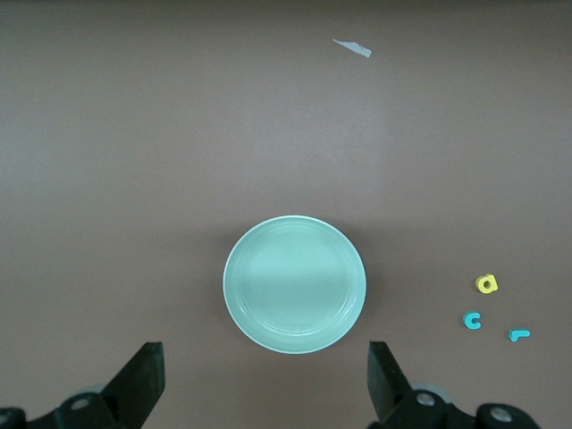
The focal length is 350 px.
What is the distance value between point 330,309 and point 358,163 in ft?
0.697

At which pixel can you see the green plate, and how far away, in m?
(293, 284), 0.500 m

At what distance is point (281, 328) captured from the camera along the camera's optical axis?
0.507 m

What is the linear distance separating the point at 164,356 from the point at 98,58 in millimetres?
444

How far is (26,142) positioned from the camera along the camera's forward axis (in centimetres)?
50.0

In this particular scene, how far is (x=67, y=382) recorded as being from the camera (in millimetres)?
541

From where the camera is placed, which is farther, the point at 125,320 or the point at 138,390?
the point at 125,320

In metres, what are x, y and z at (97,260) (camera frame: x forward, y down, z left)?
(0.515, 0.063, 0.286)

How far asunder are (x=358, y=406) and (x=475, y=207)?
1.109 ft

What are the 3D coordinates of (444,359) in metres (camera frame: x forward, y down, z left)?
(0.505, 0.207, -0.229)

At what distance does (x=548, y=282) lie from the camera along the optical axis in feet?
1.587

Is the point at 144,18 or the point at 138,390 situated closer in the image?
the point at 138,390

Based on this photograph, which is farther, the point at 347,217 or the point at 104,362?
the point at 104,362

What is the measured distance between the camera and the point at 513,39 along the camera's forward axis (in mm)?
450

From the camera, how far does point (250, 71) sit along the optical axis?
0.473m

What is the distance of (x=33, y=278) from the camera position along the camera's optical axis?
0.524 m

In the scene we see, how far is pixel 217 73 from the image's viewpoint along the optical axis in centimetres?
47.5

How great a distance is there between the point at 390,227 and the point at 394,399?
391 mm
